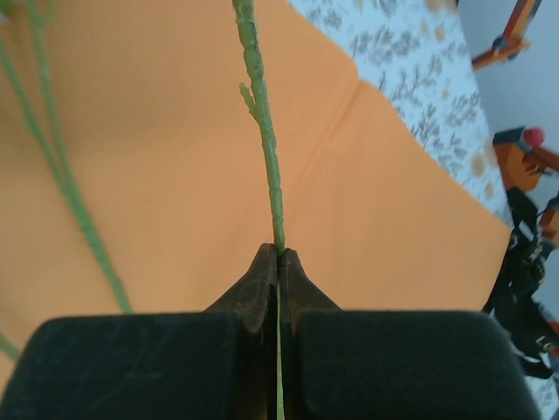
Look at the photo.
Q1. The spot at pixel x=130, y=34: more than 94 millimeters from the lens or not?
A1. yep

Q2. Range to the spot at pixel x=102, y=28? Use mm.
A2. 220 millimeters

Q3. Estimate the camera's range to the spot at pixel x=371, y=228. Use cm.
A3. 32.6 centimeters

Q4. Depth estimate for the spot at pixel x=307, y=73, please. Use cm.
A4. 29.8 centimeters

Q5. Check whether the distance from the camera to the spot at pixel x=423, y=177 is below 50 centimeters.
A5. yep

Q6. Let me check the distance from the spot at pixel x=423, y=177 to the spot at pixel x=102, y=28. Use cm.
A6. 31.9 centimeters

